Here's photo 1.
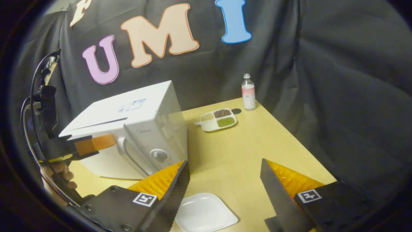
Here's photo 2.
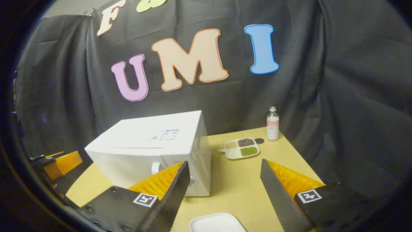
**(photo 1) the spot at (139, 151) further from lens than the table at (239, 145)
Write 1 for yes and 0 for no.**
0

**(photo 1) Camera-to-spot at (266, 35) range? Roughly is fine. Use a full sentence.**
The range from the camera to the spot at (266, 35) is 0.57 m.

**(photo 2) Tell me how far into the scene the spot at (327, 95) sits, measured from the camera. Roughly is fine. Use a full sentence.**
The camera sees the spot at (327, 95) at a depth of 0.57 m.

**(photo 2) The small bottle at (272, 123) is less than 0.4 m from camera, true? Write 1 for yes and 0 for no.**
0

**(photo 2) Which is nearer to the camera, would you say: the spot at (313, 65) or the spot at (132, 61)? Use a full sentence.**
Depth-wise, of the spot at (313, 65) and the spot at (132, 61), the nearer is the spot at (313, 65).

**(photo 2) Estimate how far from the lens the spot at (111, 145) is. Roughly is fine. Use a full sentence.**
The distance from the camera to the spot at (111, 145) is 0.39 m.

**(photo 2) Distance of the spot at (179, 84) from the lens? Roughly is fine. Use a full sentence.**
The depth at the spot at (179, 84) is 0.72 m.

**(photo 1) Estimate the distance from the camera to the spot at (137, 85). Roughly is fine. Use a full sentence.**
The z-distance from the camera to the spot at (137, 85) is 0.68 m.

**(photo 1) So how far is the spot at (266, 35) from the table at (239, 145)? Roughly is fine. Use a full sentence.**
The 3D distance between the spot at (266, 35) and the table at (239, 145) comes to 0.63 m.

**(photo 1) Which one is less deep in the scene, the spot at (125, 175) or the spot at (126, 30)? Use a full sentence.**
Of the spot at (125, 175) and the spot at (126, 30), the one in front from the camera's view is the spot at (125, 175).

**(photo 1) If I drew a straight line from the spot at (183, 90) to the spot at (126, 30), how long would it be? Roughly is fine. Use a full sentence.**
The 3D distance between the spot at (183, 90) and the spot at (126, 30) comes to 0.51 m.

